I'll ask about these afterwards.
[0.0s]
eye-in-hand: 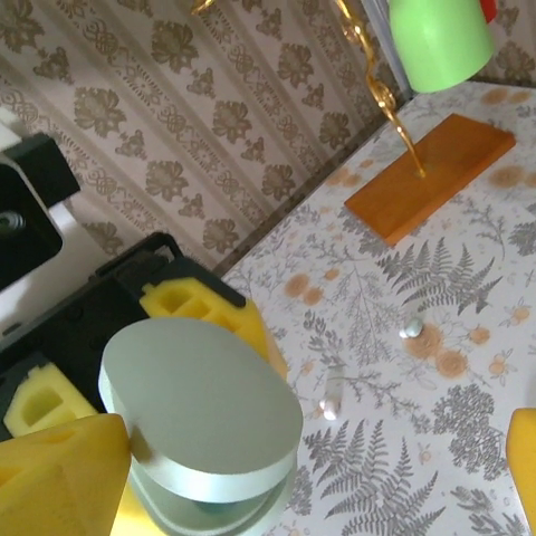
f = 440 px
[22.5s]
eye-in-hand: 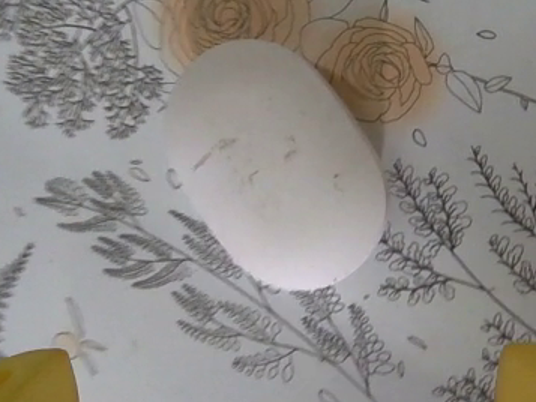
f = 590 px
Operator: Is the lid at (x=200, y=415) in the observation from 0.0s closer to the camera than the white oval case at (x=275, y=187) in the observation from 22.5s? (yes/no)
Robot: yes
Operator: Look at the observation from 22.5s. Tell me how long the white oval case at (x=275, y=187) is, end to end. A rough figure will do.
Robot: 0.06 m
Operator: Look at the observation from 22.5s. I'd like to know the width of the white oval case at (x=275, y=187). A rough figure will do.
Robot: 0.04 m
